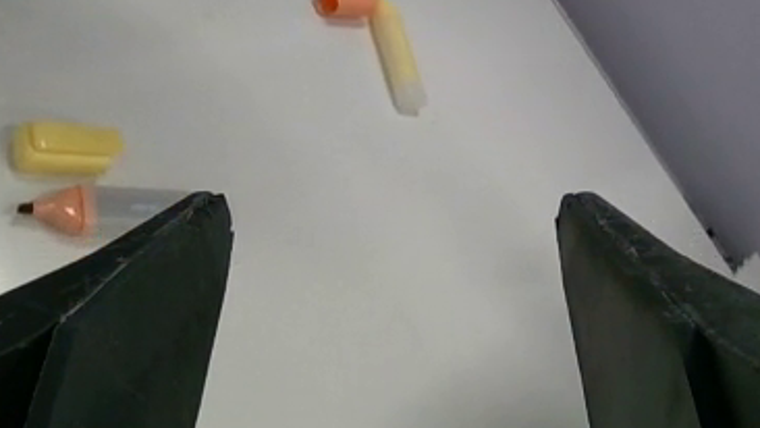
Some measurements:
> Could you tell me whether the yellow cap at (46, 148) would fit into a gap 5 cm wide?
yes
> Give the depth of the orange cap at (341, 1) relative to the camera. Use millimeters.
555 mm from the camera.
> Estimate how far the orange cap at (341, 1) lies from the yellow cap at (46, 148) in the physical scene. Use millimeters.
It's about 247 mm.
